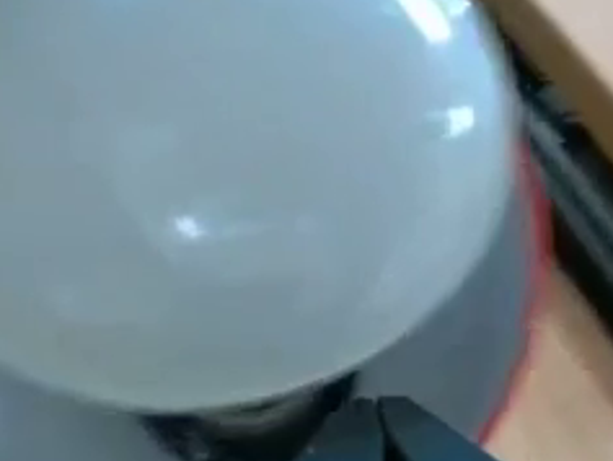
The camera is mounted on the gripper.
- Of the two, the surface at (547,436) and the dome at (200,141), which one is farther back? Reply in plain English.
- Between the surface at (547,436) and the dome at (200,141), the object deeper in the scene is the surface at (547,436).
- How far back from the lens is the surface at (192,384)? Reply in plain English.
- From the lens, the surface at (192,384) is about 12.5 cm away.
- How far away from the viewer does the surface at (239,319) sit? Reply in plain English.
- Looking through the camera, the surface at (239,319) is about 12.6 cm away.
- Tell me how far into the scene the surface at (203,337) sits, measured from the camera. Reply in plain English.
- The surface at (203,337) sits 12.6 cm from the camera.
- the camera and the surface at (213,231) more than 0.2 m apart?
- Nope.
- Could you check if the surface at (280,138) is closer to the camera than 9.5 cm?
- Nope.
